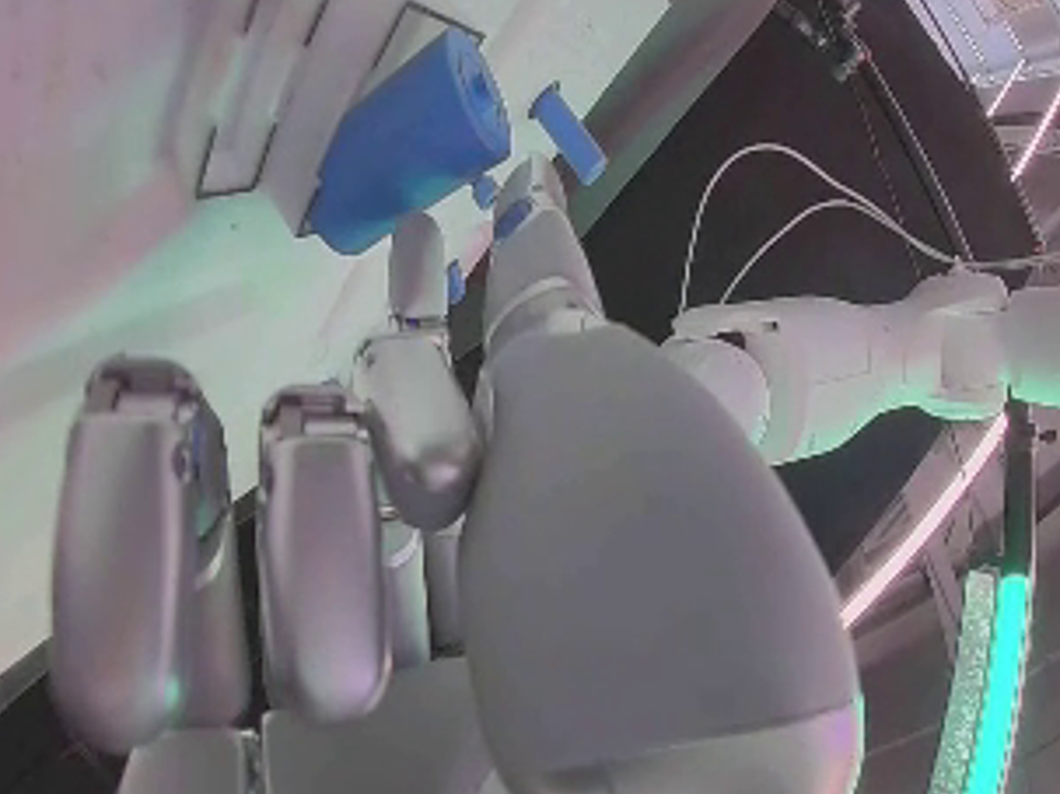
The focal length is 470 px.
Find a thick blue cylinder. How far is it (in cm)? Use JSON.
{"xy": [435, 127], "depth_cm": 10.8}
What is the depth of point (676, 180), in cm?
67.6
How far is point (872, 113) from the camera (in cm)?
52.4
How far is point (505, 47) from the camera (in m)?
0.174
